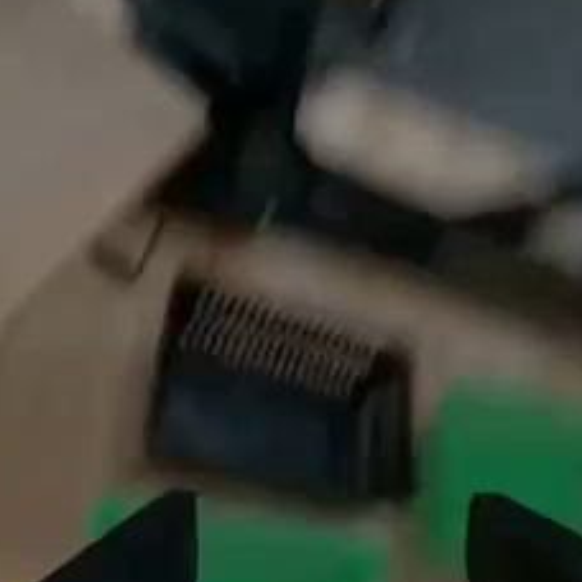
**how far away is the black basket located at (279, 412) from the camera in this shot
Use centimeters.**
50.1

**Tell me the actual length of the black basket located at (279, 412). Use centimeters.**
15.7

